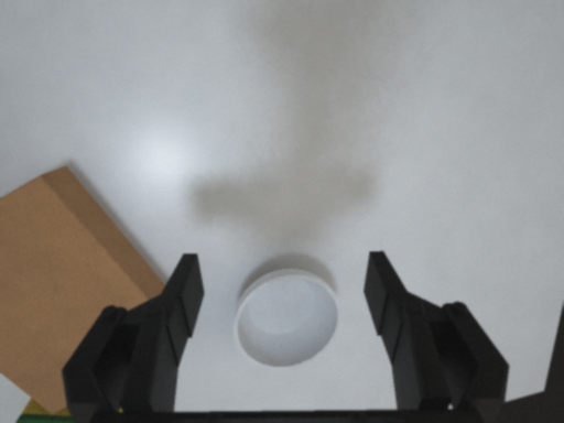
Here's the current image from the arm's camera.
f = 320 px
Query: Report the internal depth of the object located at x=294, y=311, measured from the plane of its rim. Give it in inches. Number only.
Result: 1.0
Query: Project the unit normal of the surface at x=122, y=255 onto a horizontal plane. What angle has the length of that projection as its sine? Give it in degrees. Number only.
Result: 90
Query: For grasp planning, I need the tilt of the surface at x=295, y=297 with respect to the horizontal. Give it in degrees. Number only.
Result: 0
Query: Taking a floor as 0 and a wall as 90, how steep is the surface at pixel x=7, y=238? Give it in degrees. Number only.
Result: 0
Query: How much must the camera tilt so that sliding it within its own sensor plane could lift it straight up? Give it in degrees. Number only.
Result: 69
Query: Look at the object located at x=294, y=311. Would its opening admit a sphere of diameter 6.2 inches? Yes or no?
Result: No
